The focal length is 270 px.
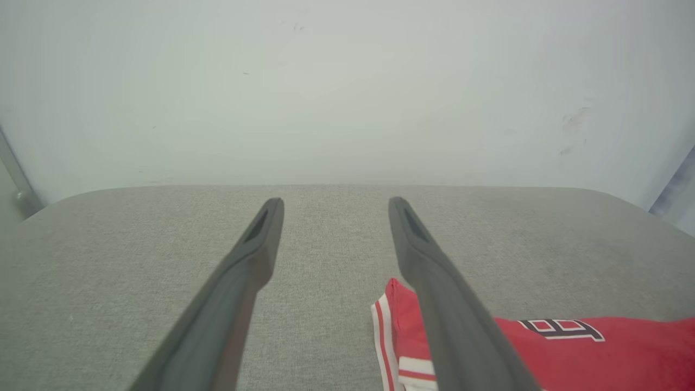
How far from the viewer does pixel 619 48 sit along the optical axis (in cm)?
60.4

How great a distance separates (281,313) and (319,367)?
2.30 inches

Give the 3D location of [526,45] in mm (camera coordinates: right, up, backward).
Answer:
(409, 315, -583)

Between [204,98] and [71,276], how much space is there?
0.417 metres

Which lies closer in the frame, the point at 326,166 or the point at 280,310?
the point at 280,310

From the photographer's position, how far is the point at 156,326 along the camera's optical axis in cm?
21.9

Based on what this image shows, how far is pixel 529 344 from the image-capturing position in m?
0.220

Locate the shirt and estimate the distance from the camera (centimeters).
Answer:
(598, 352), 21.6 centimeters

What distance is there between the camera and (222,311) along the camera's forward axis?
2.36 inches

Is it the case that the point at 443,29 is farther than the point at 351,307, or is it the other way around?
the point at 443,29

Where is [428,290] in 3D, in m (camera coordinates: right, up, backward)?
(0.022, -0.028, -0.069)

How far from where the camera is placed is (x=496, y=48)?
57.9cm

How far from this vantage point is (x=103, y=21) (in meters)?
0.479

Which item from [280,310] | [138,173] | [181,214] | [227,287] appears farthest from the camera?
[138,173]

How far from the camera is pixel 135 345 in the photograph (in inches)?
7.99

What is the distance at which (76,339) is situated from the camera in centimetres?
20.2

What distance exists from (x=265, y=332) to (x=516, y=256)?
30.2cm

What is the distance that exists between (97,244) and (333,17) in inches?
20.89
